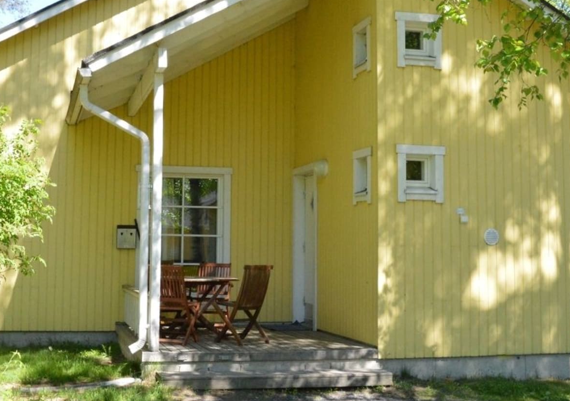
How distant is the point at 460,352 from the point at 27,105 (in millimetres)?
6752

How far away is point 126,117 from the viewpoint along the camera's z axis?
12548 millimetres

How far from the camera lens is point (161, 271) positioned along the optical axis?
9.82 m

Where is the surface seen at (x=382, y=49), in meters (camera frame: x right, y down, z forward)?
(1.16, -1.80, 9.96)

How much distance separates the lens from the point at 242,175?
1283 centimetres

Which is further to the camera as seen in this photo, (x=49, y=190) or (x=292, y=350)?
(x=49, y=190)

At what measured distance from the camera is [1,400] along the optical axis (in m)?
5.80

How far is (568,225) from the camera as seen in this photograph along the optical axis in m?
10.8

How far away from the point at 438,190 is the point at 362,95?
1498 mm

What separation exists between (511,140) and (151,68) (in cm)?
455

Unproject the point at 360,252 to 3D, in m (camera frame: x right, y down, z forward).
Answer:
(0.91, 0.63, 10.29)

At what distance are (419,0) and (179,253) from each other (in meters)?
5.20

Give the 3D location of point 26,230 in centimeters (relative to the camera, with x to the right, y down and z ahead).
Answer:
(-243, 28, 778)

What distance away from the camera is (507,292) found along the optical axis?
10403 millimetres

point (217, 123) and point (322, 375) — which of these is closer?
point (322, 375)

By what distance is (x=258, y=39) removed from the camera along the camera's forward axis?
43.2 ft

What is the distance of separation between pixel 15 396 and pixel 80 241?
4275 mm

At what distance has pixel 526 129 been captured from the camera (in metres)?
10.7

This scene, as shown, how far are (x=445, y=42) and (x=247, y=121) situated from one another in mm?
3700

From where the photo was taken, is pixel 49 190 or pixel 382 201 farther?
pixel 49 190

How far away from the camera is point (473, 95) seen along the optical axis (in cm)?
1050
